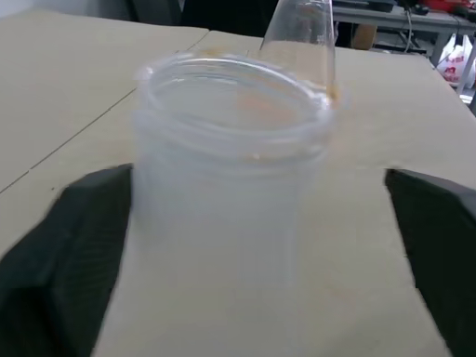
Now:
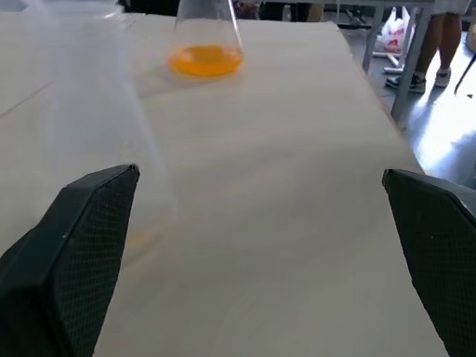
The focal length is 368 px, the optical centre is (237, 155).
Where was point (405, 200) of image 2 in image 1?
on the gripper
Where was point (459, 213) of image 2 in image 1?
on the gripper
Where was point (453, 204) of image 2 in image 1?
on the gripper
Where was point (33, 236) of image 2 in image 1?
on the gripper
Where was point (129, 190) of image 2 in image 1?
on the gripper
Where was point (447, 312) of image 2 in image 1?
on the gripper
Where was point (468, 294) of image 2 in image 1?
on the gripper
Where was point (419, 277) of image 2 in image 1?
on the gripper
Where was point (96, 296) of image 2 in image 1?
on the gripper
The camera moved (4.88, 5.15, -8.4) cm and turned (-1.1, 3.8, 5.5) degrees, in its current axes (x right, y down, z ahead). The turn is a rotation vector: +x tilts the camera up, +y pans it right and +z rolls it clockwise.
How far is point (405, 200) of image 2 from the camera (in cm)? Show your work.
In image 1: it moves with the camera, so can't triangulate
Depth ≈ 9.0 cm
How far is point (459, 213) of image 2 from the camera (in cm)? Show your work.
In image 1: it moves with the camera, so can't triangulate
Depth ≈ 7.0 cm
